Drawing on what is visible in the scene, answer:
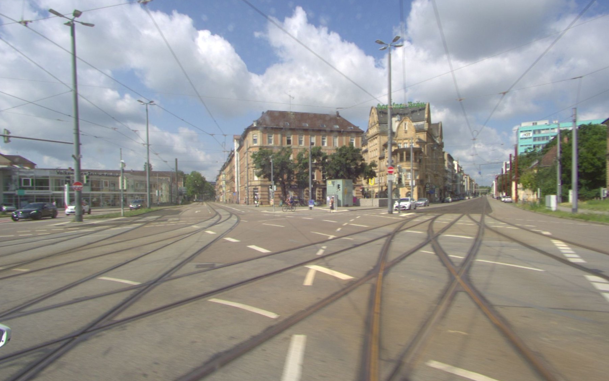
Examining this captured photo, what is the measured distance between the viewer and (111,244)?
11006 mm

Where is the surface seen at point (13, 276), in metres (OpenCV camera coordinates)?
(-5.78, 1.64, 6.49)

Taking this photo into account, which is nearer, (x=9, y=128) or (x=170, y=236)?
(x=170, y=236)

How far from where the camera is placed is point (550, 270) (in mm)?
6483

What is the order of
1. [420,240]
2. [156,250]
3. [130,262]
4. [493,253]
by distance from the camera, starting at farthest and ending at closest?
[420,240] → [156,250] → [493,253] → [130,262]

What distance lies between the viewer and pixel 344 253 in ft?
28.2

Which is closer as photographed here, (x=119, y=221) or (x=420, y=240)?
(x=420, y=240)

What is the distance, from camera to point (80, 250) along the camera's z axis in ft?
31.8

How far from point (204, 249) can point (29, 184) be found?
240 feet

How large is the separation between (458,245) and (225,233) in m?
9.27

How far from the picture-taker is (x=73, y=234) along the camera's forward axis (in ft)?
48.3

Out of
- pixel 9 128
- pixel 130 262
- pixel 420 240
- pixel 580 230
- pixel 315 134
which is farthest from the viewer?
pixel 315 134

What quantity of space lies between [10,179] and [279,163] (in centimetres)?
4905

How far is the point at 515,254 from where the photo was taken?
818 cm

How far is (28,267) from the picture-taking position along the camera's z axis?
24.1 feet

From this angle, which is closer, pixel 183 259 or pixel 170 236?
pixel 183 259

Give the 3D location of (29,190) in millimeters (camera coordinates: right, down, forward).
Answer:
(-49672, 48, 59201)

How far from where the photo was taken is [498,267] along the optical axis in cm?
680

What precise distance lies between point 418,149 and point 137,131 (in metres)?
66.8

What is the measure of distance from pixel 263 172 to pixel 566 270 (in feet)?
175

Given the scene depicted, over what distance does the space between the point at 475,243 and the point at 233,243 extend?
782 cm

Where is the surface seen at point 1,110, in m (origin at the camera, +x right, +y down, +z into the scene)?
(-17.03, -4.34, 18.59)

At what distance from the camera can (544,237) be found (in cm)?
1181
